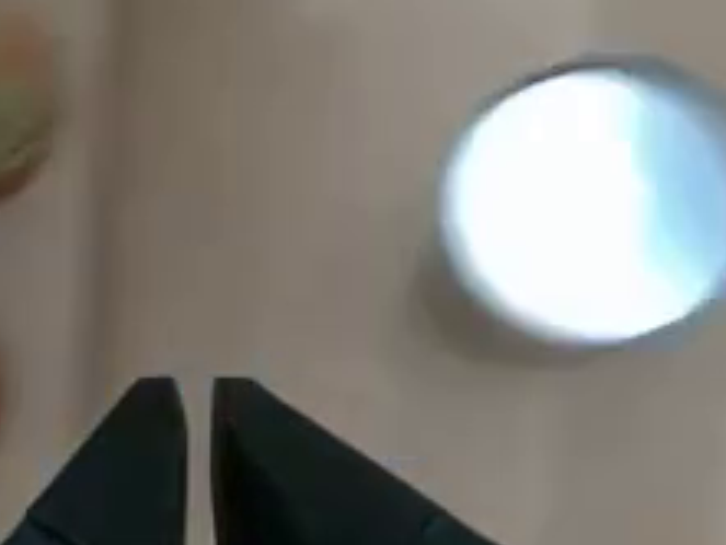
1. distance camera pixel 77,474
a. 1.3 inches
b. 4.8 inches
c. 3.1 inches
d. 2.0 inches
c.
2. From where this photo was taken, how far away is pixel 83,224?
a. 12.3 inches
b. 5.9 inches
c. 8.6 inches
a.
3. Which is further off, pixel 405,526 or pixel 294,264?
a. pixel 405,526
b. pixel 294,264
b.
4. Check which of pixel 37,277 and pixel 675,152 is farther from the camera.
a. pixel 675,152
b. pixel 37,277
b.
5. Can you tell how far pixel 428,283 is from the camera?
a. 21.2 inches
b. 32.5 inches
c. 13.9 inches
c.
